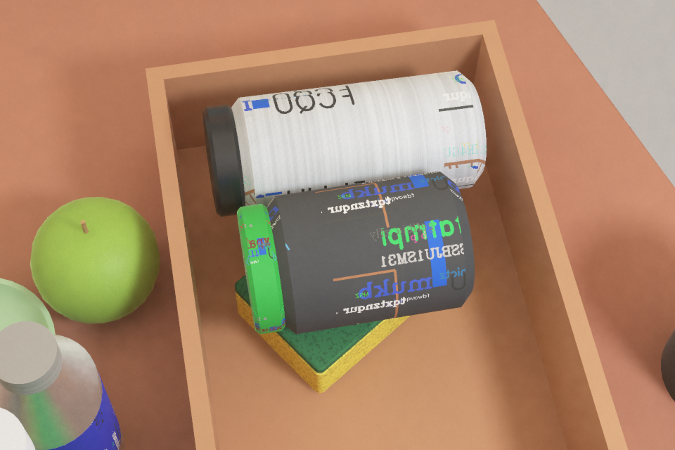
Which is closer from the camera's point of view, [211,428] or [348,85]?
[211,428]

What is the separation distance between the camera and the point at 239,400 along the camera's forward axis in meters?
0.67

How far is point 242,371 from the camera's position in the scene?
67.6 cm

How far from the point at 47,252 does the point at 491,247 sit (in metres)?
0.25

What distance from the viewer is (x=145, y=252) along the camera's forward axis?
25.94 inches

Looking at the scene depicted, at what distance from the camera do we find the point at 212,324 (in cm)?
68.9

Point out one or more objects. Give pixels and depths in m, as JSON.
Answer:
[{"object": "bottle", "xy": [55, 391], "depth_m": 0.554}]

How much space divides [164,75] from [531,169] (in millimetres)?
208

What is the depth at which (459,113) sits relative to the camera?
2.114ft

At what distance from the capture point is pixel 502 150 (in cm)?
69.7

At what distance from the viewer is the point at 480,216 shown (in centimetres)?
72.5

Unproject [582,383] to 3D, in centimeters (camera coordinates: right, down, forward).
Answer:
(12.1, 7.8, 60.8)

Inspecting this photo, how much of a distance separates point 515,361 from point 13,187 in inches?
12.29

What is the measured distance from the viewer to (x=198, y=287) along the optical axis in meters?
0.70

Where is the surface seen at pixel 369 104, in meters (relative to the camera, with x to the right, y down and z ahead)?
(0.017, -0.063, 0.643)

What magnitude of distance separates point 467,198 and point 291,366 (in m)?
0.15

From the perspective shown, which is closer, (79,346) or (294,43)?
(79,346)

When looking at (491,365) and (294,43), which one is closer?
(491,365)
